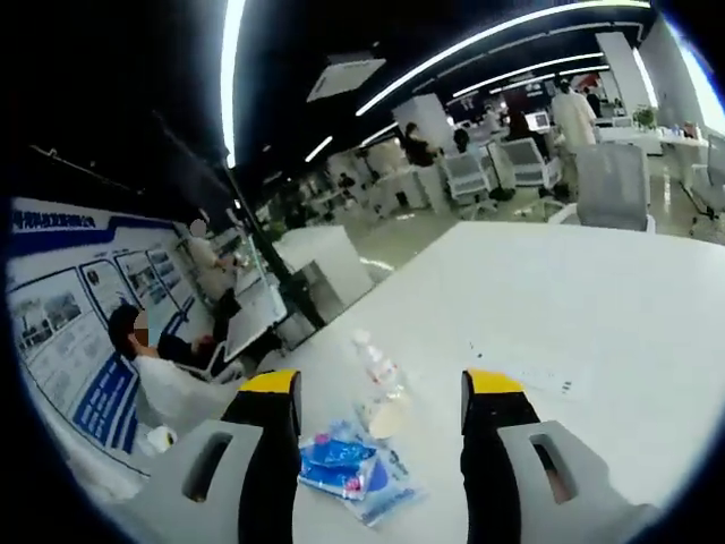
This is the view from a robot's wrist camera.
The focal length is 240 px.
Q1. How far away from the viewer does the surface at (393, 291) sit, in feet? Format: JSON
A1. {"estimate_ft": 3}

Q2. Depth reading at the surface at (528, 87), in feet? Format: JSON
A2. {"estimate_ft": 6}

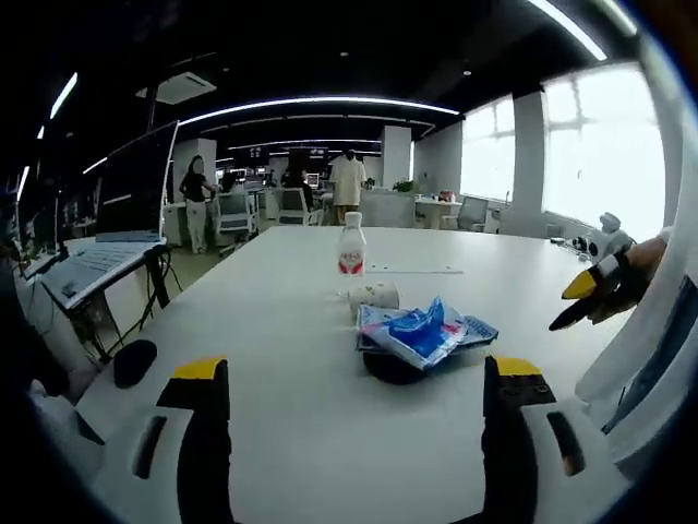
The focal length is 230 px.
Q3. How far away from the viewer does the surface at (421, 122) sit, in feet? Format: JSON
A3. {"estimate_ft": 16}

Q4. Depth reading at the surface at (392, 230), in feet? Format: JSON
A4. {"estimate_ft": 4}

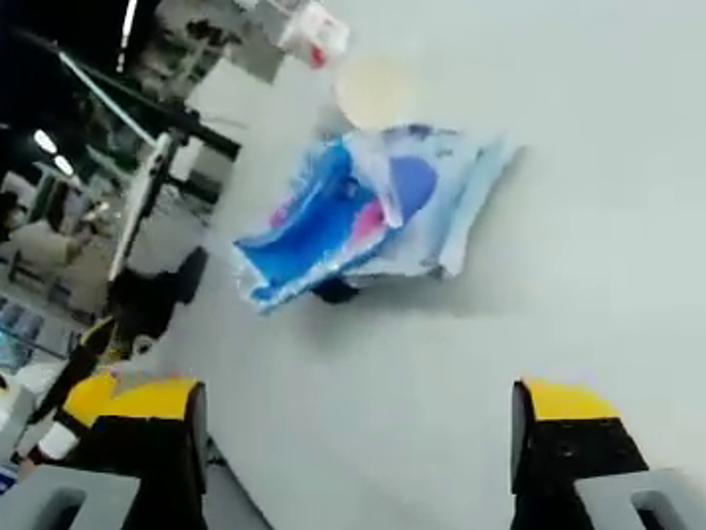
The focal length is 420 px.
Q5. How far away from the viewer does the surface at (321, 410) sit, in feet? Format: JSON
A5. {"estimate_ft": 1}

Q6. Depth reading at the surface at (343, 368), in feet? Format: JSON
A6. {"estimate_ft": 1}

